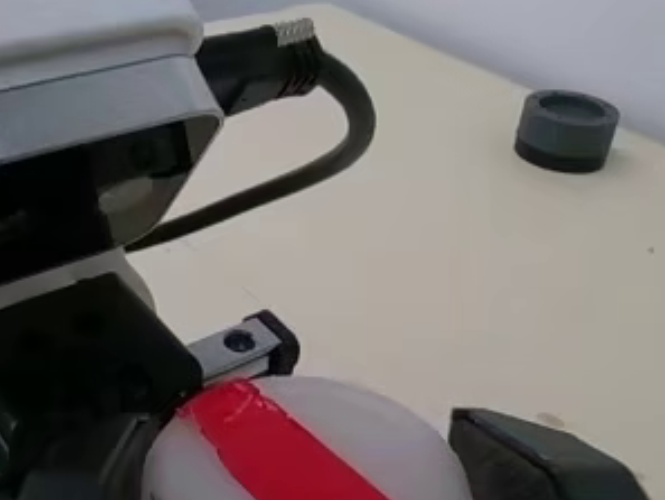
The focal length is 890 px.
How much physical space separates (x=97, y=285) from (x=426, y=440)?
0.286 ft

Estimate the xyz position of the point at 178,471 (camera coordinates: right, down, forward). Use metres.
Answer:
(-0.017, 0.025, 0.096)

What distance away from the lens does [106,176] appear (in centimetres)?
13.3

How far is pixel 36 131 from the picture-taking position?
0.114 meters

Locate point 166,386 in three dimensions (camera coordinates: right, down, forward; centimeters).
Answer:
(-2.9, 2.4, 15.4)

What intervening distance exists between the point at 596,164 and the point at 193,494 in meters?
0.614

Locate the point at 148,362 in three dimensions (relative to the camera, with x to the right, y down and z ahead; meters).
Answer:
(-0.033, 0.020, 0.157)

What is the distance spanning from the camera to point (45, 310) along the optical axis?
0.529 ft

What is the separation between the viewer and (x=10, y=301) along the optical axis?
6.29 inches

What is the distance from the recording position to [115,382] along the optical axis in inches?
6.01

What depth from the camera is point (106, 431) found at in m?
0.093

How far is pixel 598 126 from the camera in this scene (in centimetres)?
65.8

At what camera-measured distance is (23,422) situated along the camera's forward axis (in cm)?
13.9

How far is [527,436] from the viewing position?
0.095 metres
